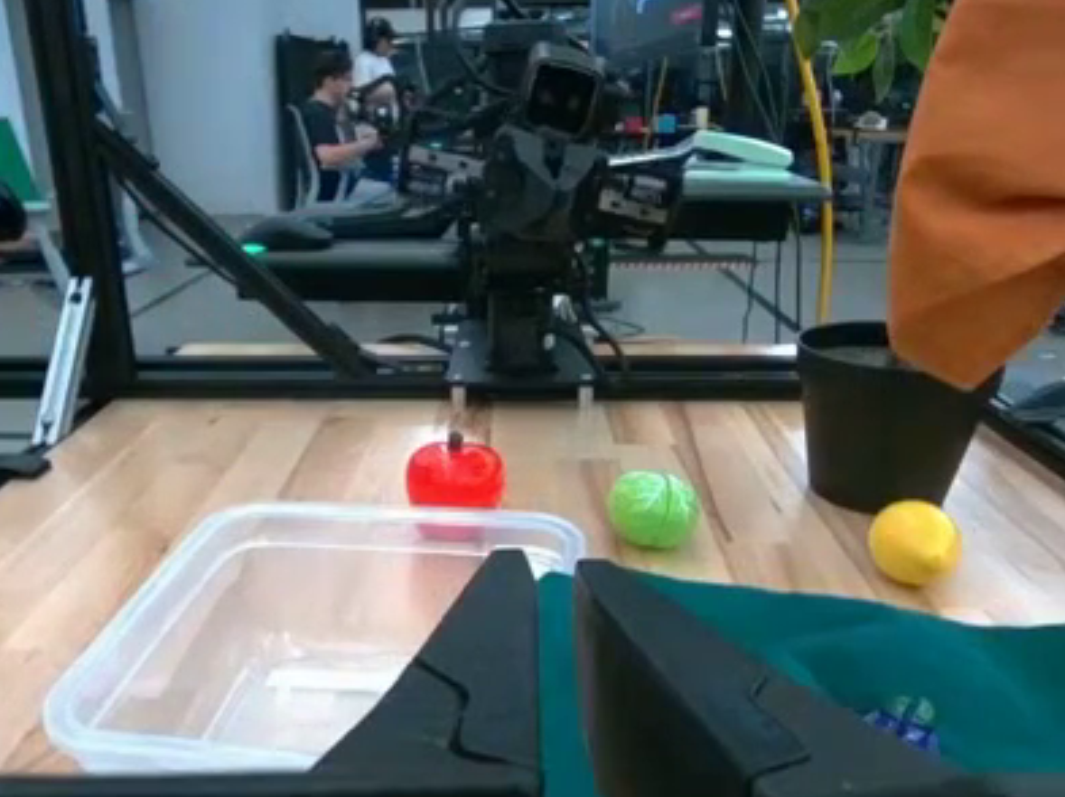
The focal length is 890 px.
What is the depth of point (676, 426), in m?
0.69
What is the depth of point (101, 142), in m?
0.70
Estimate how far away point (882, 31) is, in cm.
46.2
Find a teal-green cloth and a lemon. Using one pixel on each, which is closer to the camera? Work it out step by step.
Teal-green cloth: pixel (1009, 681), depth ≈ 37.5 cm
Lemon: pixel (911, 535), depth ≈ 45.3 cm
Compare the depths: 37.5 < 45.3
Answer: teal-green cloth
